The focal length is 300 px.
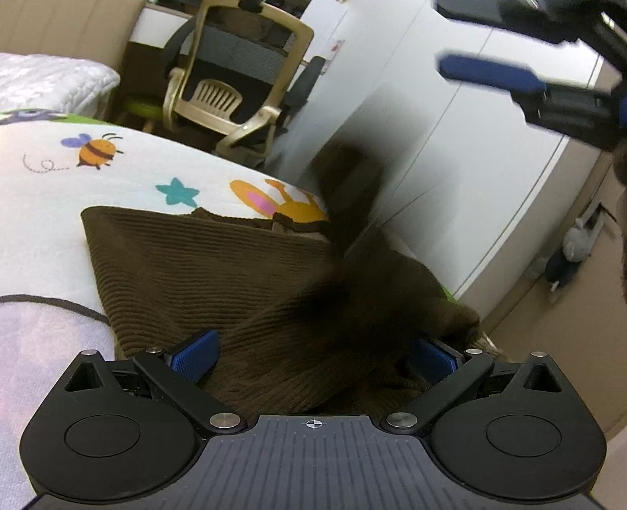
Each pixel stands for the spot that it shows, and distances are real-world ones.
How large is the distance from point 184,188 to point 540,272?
3.994 ft

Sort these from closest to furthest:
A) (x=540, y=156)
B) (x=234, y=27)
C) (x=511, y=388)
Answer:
1. (x=511, y=388)
2. (x=540, y=156)
3. (x=234, y=27)

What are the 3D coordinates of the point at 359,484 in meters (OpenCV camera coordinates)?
(0.008, 0.041, 0.042)

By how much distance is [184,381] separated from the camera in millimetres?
76

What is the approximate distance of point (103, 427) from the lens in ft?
0.157

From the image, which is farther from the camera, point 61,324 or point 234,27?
point 234,27

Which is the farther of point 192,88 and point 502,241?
point 192,88

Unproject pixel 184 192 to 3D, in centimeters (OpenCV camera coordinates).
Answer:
(-12.6, -6.2, 27.0)

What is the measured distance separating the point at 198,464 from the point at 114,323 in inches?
3.79

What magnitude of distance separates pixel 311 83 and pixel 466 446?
1073 mm

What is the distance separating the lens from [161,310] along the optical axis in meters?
0.133

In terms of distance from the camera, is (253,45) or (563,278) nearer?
(563,278)

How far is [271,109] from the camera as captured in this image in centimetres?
95.5

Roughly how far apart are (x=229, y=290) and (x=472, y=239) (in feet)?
2.395

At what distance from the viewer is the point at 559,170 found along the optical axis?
0.572 meters

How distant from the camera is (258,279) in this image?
0.182 meters

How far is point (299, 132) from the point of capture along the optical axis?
1.398 meters

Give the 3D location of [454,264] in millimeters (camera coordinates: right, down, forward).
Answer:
(387, 23, 759)

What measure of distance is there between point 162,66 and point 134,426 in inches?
50.13

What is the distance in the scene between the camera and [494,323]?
110.2 centimetres

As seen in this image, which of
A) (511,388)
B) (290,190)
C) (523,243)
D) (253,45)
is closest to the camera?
(511,388)

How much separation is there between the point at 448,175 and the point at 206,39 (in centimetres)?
102.0

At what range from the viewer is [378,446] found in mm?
52
